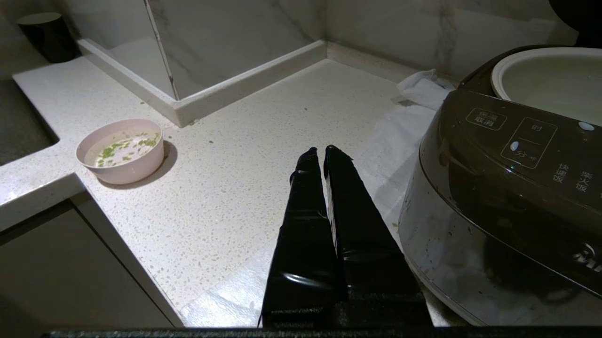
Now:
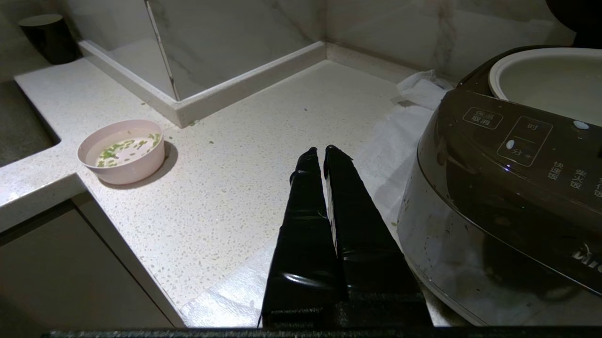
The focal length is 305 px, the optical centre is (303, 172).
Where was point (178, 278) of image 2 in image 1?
[177, 279]
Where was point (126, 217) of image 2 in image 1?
[125, 217]
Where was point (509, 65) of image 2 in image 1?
[512, 65]
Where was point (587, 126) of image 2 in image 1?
[592, 127]
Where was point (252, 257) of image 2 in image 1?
[252, 258]
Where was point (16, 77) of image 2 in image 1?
[14, 75]
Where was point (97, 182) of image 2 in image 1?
[96, 182]
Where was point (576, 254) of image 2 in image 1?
[581, 258]
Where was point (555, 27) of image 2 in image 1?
[556, 26]
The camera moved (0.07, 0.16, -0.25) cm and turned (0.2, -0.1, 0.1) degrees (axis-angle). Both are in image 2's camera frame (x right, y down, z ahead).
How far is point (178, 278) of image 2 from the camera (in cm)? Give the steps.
Match in image 1: (177, 279)
Lens distortion: small
With the camera's turn undone = (177, 279) rotated by (-0.2, 0.1, -0.1) degrees = (178, 280)
Shift in y = 280 - 278 = 2 px, too small to triangulate
Depth by eye ≈ 34.4 cm
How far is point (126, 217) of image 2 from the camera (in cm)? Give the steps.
Match in image 1: (125, 217)
Lens distortion: small
With the camera's turn undone = (125, 217) rotated by (-0.2, 0.1, -0.1) degrees = (126, 218)
Shift in y = 218 - 217 = 1 px, too small to triangulate
Depth by eye ≈ 40.8 cm
